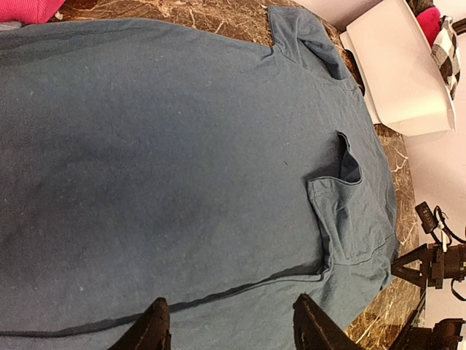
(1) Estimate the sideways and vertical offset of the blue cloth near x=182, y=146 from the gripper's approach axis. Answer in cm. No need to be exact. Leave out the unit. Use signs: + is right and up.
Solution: (-4, 3)
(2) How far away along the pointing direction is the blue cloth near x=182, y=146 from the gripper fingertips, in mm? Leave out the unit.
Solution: 125
